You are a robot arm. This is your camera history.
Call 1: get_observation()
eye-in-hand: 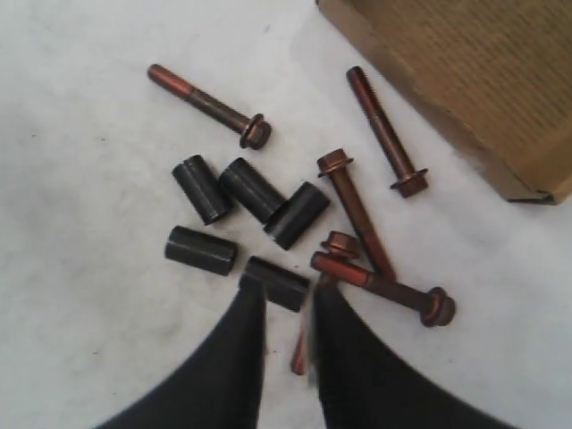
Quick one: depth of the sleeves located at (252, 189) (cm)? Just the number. 21.7
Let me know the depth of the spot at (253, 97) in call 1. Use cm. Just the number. 23.6
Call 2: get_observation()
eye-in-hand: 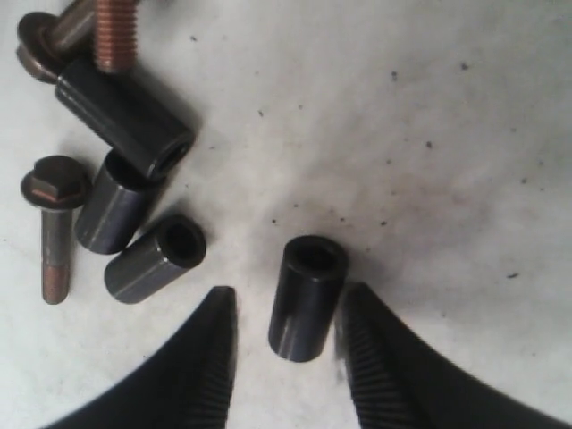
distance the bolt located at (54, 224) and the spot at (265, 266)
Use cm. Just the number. 7.6
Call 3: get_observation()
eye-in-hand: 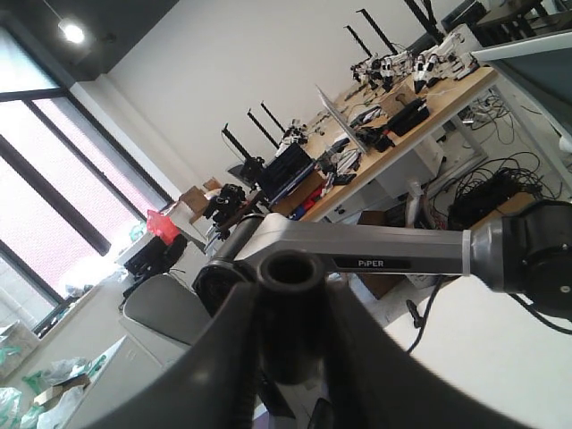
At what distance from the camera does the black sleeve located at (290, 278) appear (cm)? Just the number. 11.5
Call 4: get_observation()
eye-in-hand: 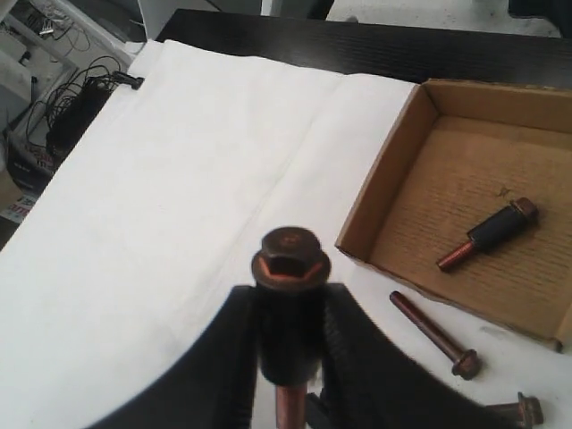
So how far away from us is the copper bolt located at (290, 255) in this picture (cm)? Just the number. 10.5
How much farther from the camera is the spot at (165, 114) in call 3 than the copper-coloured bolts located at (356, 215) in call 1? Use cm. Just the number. 538.0
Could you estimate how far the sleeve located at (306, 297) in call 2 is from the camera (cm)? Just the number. 11.5
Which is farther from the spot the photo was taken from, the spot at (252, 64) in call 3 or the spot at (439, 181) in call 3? spot at (252, 64) in call 3
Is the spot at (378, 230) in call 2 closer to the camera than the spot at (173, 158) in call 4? yes
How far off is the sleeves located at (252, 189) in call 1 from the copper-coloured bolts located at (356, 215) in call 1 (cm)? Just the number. 5.4
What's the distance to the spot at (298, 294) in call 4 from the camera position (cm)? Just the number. 10.2
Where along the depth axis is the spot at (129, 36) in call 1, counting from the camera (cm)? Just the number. 24.2
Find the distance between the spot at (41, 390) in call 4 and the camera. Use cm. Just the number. 48.5
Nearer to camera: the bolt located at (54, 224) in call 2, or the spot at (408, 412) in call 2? spot at (408, 412) in call 2
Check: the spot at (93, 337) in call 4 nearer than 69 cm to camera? yes
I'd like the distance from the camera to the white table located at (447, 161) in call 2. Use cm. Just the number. 10.1
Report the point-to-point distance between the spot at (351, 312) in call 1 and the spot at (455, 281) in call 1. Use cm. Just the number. 14.8
